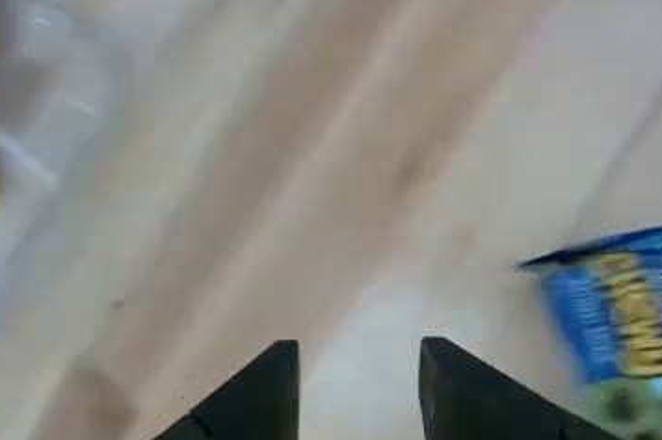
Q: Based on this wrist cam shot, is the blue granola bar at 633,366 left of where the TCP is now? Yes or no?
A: No
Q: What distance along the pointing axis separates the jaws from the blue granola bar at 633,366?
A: 1.4 inches
